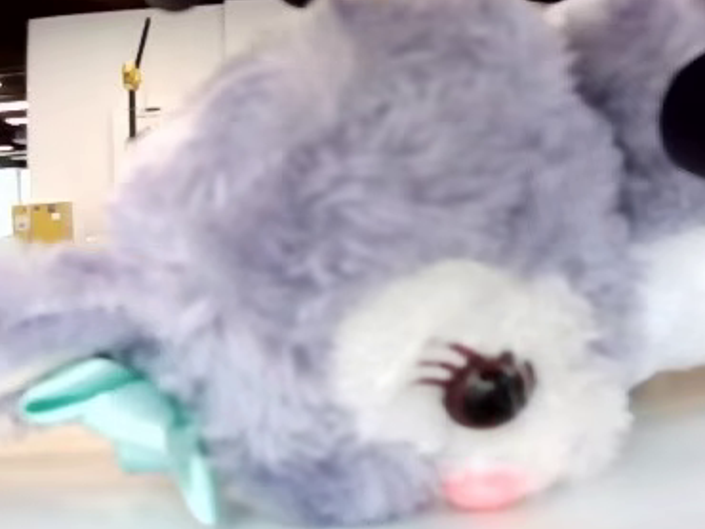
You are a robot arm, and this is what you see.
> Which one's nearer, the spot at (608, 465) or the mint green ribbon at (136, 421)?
The nearer one is the mint green ribbon at (136, 421).
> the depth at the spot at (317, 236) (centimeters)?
12 centimeters, roughly.
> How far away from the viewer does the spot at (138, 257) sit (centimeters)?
Looks like 13 centimeters.
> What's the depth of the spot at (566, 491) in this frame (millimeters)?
155 millimeters, roughly.
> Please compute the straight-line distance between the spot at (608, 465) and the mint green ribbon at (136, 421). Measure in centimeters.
Looks like 10 centimeters.
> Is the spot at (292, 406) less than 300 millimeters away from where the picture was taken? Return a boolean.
True
